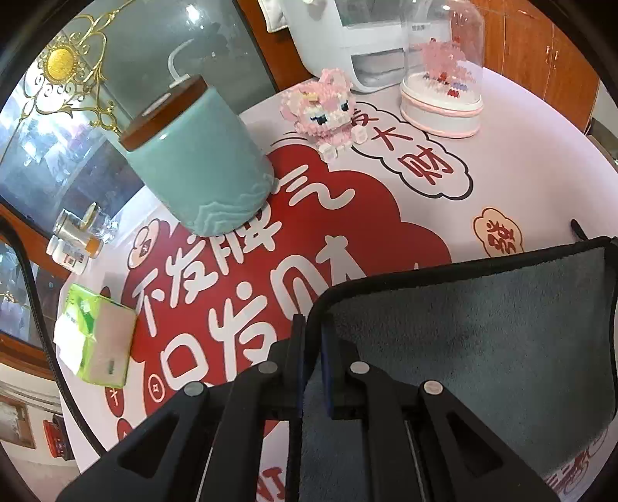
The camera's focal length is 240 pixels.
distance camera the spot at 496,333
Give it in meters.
around 0.121 meters
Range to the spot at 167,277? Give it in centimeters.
around 23.2 centimeters
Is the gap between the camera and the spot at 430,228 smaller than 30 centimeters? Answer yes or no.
yes
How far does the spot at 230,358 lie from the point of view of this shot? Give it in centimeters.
around 17.4 centimeters
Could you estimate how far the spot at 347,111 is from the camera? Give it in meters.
around 0.199 meters
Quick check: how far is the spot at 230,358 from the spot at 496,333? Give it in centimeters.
around 20.2 centimeters
